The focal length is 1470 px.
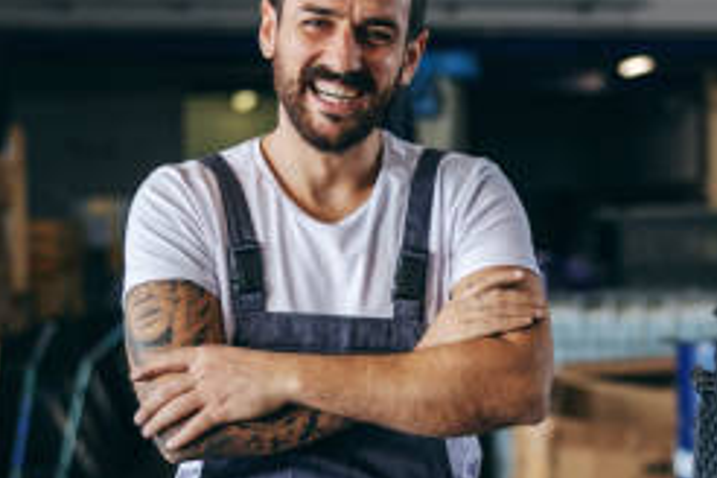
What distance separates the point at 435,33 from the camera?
34.3ft

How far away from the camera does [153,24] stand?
10326mm

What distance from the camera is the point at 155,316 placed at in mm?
1783

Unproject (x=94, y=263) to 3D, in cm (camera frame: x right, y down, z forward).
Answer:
(-211, 21, 1214)

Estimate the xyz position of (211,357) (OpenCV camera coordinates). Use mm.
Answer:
(-169, 137, 1721)

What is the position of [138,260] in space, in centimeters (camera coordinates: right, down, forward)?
(-26, 3, 181)

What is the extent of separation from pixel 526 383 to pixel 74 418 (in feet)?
13.1

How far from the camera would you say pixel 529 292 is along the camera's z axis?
1.81 m

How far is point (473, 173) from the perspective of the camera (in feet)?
6.15

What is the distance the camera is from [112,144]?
13622 mm

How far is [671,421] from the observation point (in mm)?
5835

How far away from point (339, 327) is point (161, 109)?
1222 cm

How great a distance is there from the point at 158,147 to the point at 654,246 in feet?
24.2

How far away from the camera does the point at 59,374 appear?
626 centimetres

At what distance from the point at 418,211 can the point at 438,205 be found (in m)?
0.03

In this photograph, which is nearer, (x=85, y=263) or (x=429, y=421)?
(x=429, y=421)

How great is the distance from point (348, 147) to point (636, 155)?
14428mm

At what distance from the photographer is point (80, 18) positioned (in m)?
10.3

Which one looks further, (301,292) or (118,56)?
(118,56)

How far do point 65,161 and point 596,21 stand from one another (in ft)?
17.8
